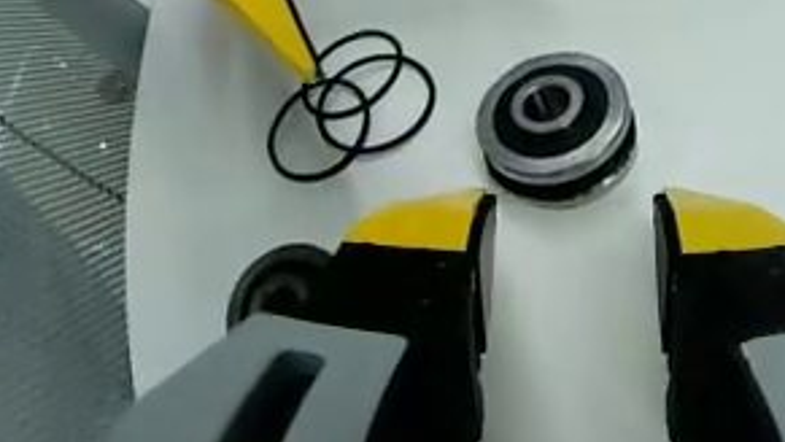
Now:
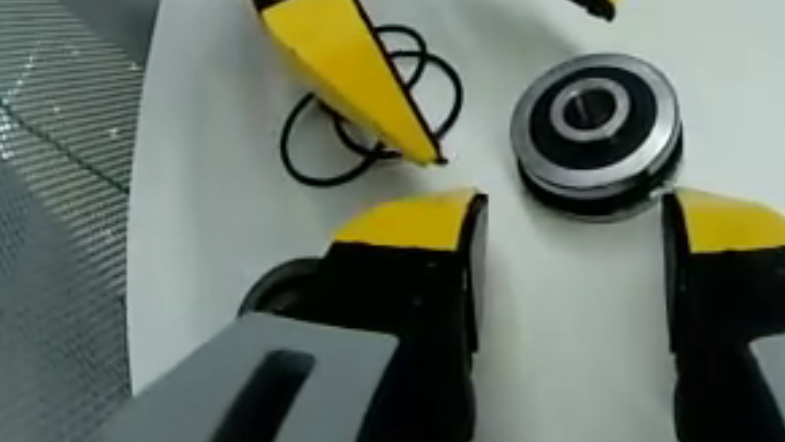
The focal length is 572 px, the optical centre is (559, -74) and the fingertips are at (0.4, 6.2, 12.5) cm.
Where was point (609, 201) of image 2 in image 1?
[566, 187]
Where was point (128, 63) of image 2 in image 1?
[120, 76]
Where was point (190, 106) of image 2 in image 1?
[179, 106]
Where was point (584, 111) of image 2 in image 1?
[542, 105]
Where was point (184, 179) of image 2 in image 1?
[176, 176]
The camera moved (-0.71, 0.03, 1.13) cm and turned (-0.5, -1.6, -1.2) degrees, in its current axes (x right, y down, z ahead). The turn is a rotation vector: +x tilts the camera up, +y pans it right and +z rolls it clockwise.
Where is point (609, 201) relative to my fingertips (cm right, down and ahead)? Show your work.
Match in image 1: (566, 187)
Lens distortion: too large to triangulate
Depth by eye ≈ 12.0 cm
Right of the camera ≈ 1.1 cm
Down from the camera ≈ 6.3 cm
Offset = (right, down, depth) − fingertips = (1.1, 6.3, 12.0) − (0.4, 6.2, 12.5) = (0.7, 0.1, -0.5) cm
Between the fingers? yes
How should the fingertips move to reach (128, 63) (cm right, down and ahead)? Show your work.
Match in image 1: (120, 76)
Lens distortion: too large to triangulate
Depth by eye ≈ 24.2 cm
Right of the camera ≈ -23.8 cm
Down from the camera ≈ 7.5 cm
Offset = (right, down, depth) − fingertips = (-23.8, 7.5, 24.2) − (0.4, 6.2, 12.5) = (-24.2, 1.3, 11.7) cm
Between the fingers? no
